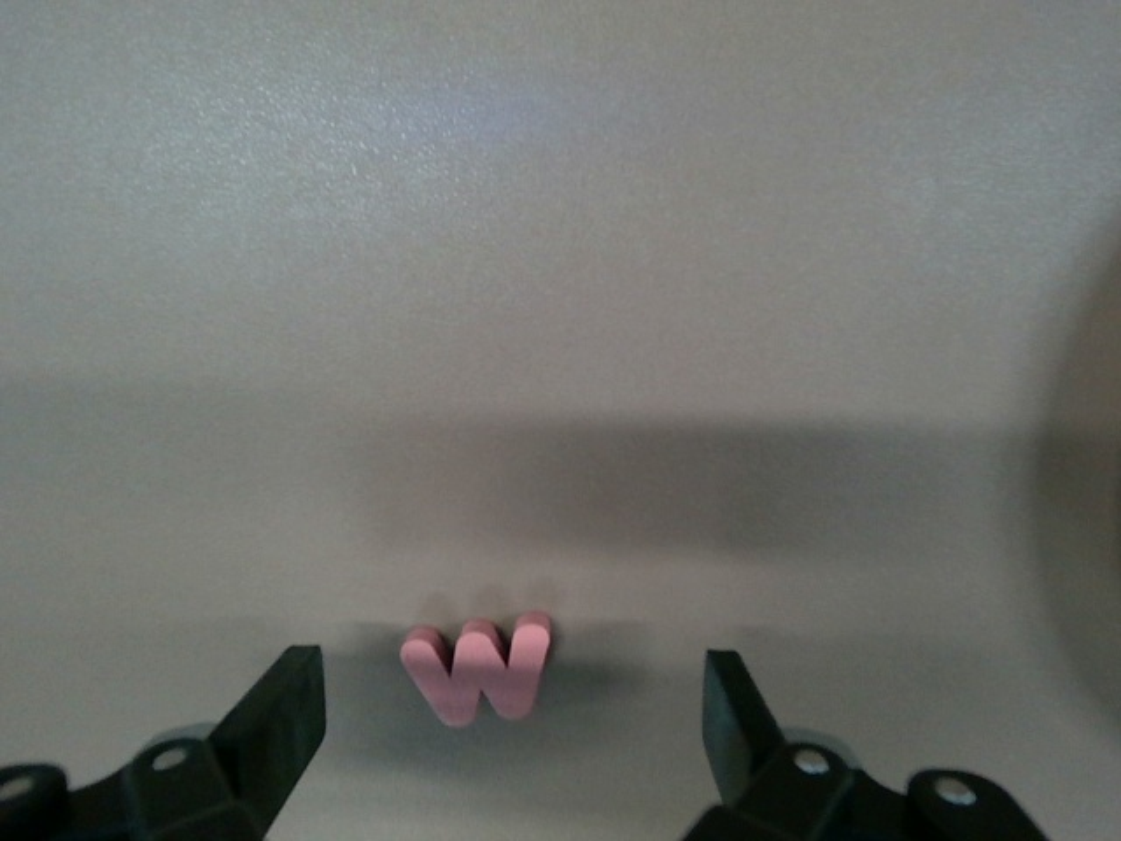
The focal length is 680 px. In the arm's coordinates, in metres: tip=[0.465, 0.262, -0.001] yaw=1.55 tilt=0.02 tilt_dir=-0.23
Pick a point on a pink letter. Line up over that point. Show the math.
Pink letter: at (449, 678)
Going straight down, the gripper lands at: (520, 669)
Offset right in the picture ~ -0.017 m
Offset up in the picture ~ -0.001 m
Picture right, in the arm's axes = (cos(yaw), sin(yaw)) = (cos(1.55), sin(1.55)) = (0.021, 1.000)
Picture up, in the arm's axes = (-sin(yaw), cos(yaw)) = (-1.000, 0.021)
Move = offset right * picture right + offset up * picture up = -0.017 * (0.021, 1.000) + (-0.001) * (-1.000, 0.021) = (0.001, -0.017) m
Target = tip + move = (0.465, 0.262) + (0.001, -0.017) = (0.466, 0.245) m
Distance to move = sqrt(0.001**2 + (-0.017)**2) = 0.017 m
Lined up already (within 0.02 m)? 0.017 < 0.02, so yes
